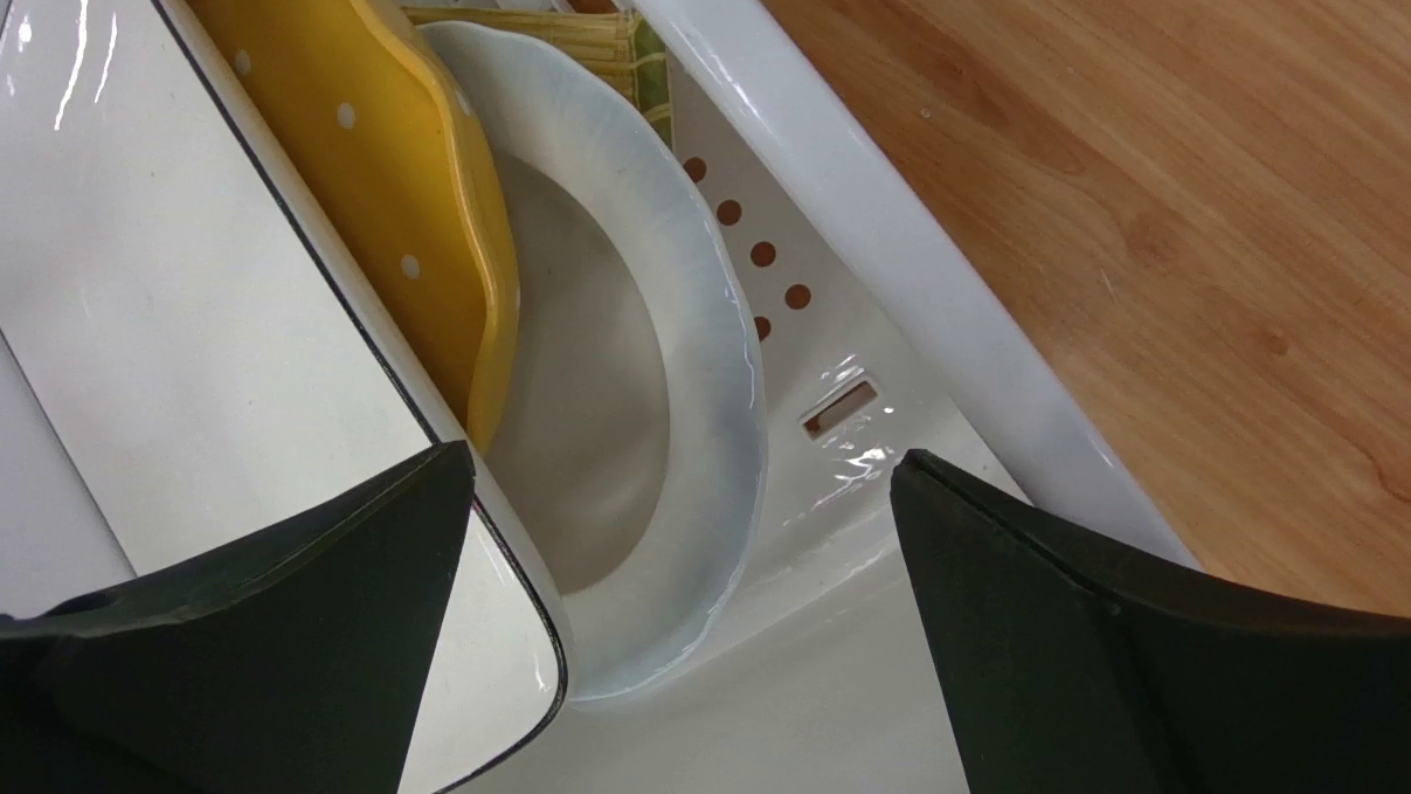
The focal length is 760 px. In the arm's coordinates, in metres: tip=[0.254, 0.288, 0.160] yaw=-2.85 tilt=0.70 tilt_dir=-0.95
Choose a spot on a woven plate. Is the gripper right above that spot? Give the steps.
Woven plate: at (627, 57)
Spot straight below the gripper: (734, 400)
Error right in the image ≈ -0.043 m
Error up in the image ≈ 0.091 m
Image right, in the arm's axes = (cos(yaw), sin(yaw)) = (cos(-2.85), sin(-2.85)) = (-0.958, -0.287)
Image up, in the arm's axes = (-sin(yaw), cos(yaw)) = (0.287, -0.958)
Move = error right * image right + error up * image up = -0.043 * (-0.958, -0.287) + 0.091 * (0.287, -0.958) = (0.067, -0.075) m
Target = tip + move = (0.254, 0.288) + (0.067, -0.075) = (0.321, 0.213) m
Distance to move = sqrt(0.067^2 + (-0.075)^2) = 0.101 m
Lined up (within 0.02 m)? 0.101 >= 0.02, so no
